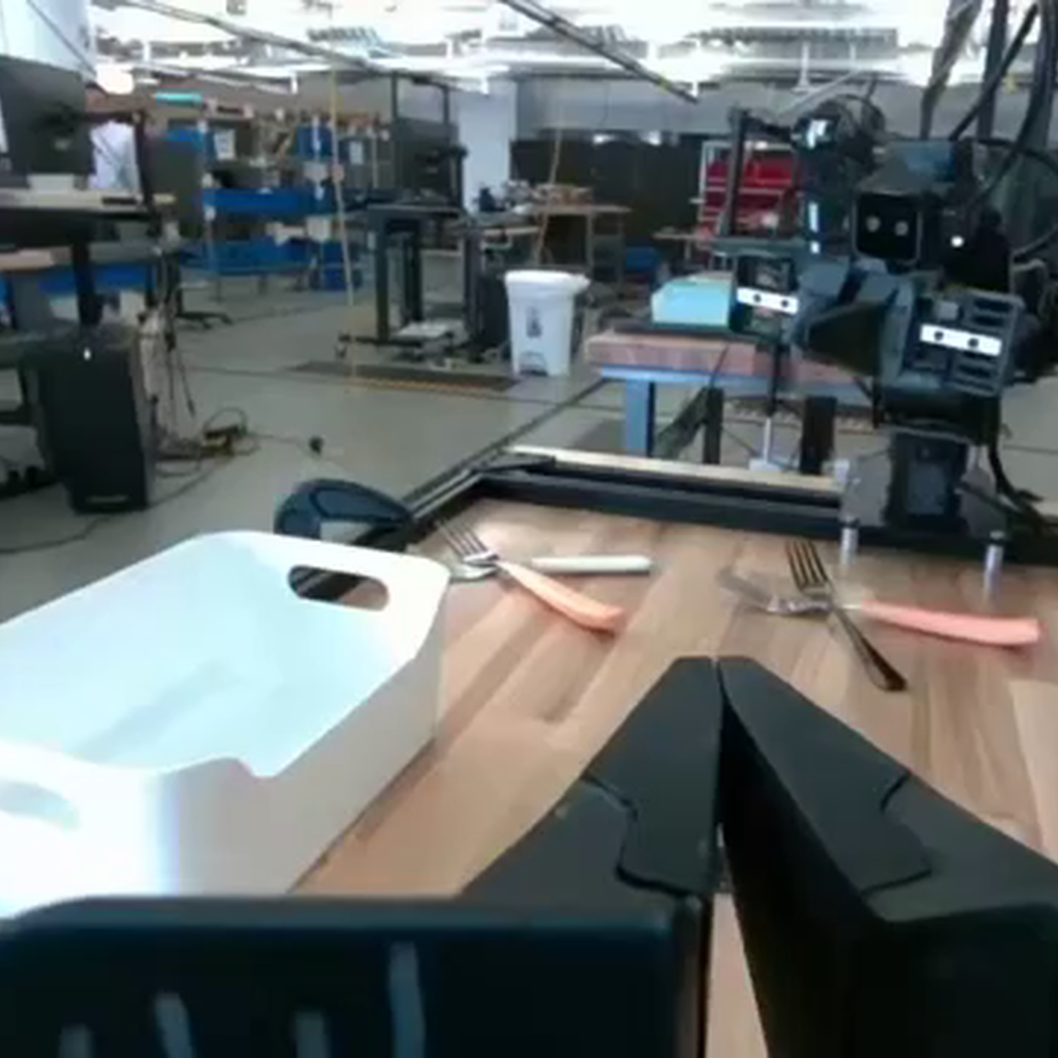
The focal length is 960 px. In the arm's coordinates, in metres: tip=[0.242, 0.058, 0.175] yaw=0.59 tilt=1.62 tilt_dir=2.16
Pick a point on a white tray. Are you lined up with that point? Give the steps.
White tray: pixel (168, 721)
Going straight down, the gripper lands: below the picture
Gap right in the picture ≈ -0.225 m
Gap up in the picture ≈ 0.304 m
Picture right, in the arm's axes = (cos(yaw), sin(yaw)) = (cos(0.59), sin(0.59)) = (0.831, 0.556)
Picture up, in the arm's axes = (-sin(yaw), cos(yaw)) = (-0.556, 0.831)
Move = gap right × picture right + gap up × picture up = -0.225 × (0.831, 0.556) + 0.304 × (-0.556, 0.831) = (-0.356, 0.128) m
Goal = tip + move = (0.242, 0.058) + (-0.356, 0.128) = (-0.114, 0.186) m
Distance to move = √((-0.356)² + 0.128²) = 0.378 m
Lined up (within 0.02 m)? 0.378 ≥ 0.02, so no
